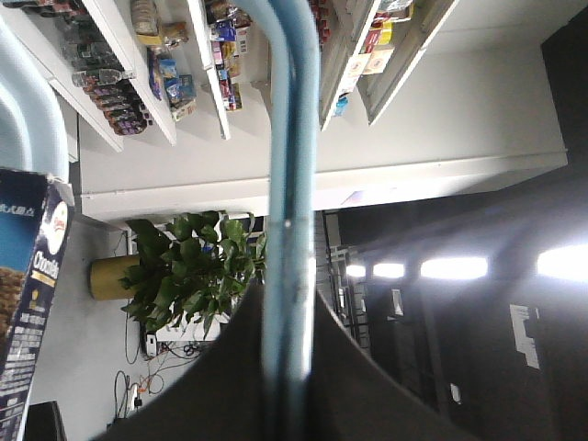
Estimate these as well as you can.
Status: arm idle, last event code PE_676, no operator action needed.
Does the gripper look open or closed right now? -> I can't tell for certain, because the light blue curved parts in view don't clearly show whether the gripper is open or closed.
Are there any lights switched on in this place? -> Yes, bright ceiling lights.
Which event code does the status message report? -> PE_676
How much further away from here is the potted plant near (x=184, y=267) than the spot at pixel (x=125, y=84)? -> 2.7ft
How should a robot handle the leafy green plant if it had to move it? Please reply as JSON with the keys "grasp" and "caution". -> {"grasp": "hold it by the pot, not the leaves", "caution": "keep it upright and avoid crushing the foliage"}
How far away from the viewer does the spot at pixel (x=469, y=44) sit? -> 9.3ft
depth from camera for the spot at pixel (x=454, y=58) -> 9.6ft
